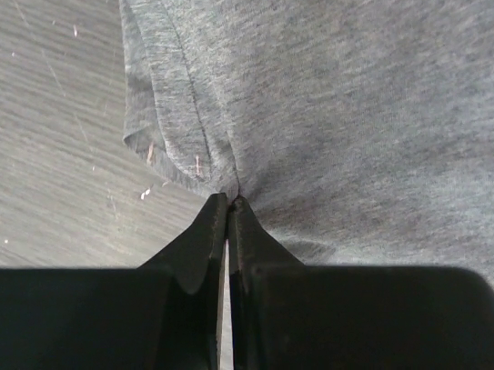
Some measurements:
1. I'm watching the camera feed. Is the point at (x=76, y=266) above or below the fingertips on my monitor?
The point at (x=76, y=266) appears below the fingertips in the 2D image.
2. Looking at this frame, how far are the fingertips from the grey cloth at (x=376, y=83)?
The gap is 6.8 centimetres.
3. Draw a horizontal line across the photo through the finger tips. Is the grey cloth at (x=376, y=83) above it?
Yes.
